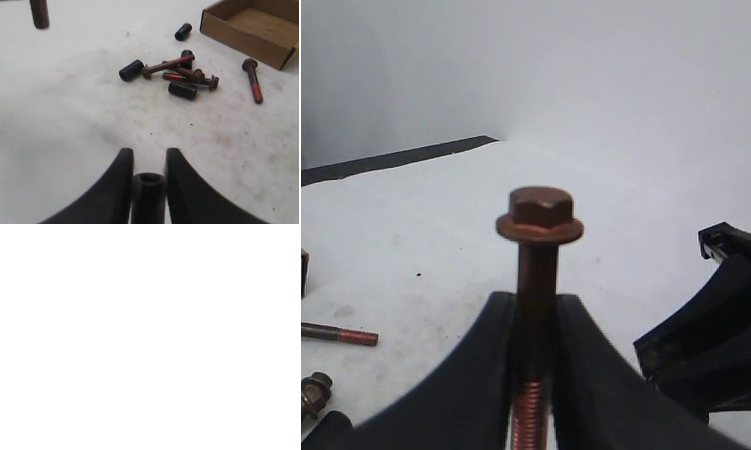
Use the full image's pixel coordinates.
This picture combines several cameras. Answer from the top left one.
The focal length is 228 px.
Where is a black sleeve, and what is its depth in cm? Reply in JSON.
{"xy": [148, 186], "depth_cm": 10.1}
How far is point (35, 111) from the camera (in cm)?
27.8
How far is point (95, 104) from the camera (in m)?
0.286
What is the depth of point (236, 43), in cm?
35.4
